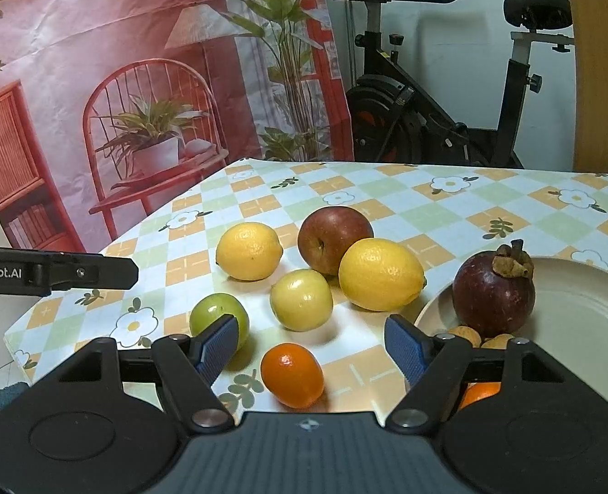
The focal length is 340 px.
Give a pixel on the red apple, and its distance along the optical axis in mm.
(335,238), 280 mm
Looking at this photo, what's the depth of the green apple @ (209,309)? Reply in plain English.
From the lens, the green apple @ (209,309) is about 236 mm away.
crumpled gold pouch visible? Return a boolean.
False
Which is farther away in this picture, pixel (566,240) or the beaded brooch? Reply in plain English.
The camera can't see the beaded brooch from here.
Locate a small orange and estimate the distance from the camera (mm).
(292,375), 191 mm
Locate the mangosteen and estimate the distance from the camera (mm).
(493,293), 181 mm
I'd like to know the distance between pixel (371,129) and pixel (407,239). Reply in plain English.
The distance of pixel (371,129) from pixel (407,239) is about 1043 mm.
